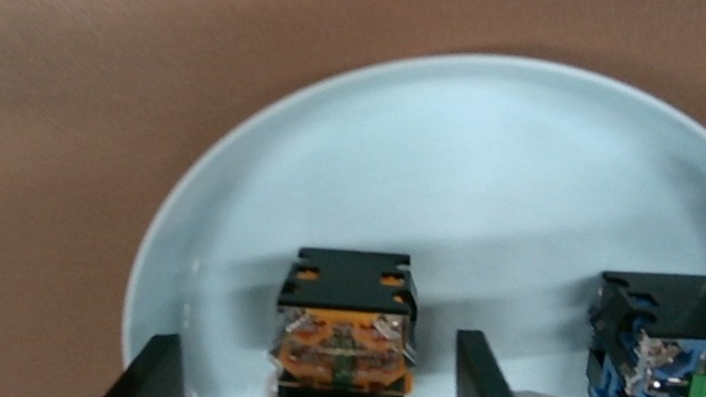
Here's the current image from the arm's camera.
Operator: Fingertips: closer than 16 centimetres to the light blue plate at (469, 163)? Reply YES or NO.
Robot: YES
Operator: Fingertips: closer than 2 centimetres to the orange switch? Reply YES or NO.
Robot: NO
